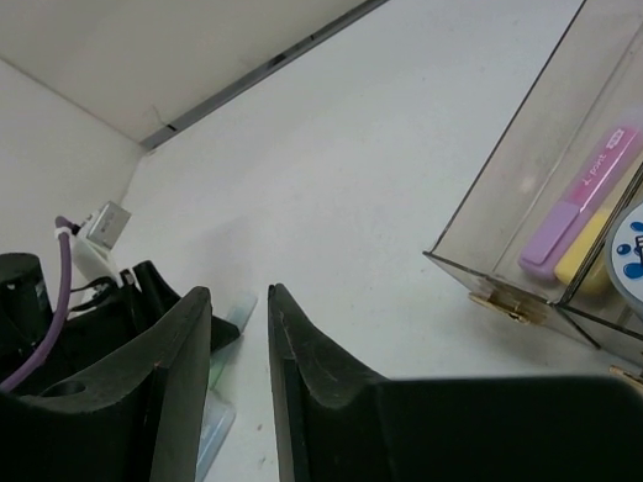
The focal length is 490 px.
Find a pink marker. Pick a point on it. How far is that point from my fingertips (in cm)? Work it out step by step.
Where the fingertips would meet: pixel (239, 295), depth ≈ 14.9 cm
Pink marker: pixel (620, 147), depth ≈ 27.5 cm
Forward = object depth - fingertip depth = 27.5 - 14.9 = 12.6 cm
Right of the fingertips ≈ 21.3 cm
Down from the fingertips ≈ -6.8 cm
Distance = √(forward² + right² + down²) = √(12.6² + 21.3² + (-6.8)²) = 25.7 cm
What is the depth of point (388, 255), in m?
0.39
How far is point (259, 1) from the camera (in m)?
0.68
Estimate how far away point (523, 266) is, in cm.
29.0
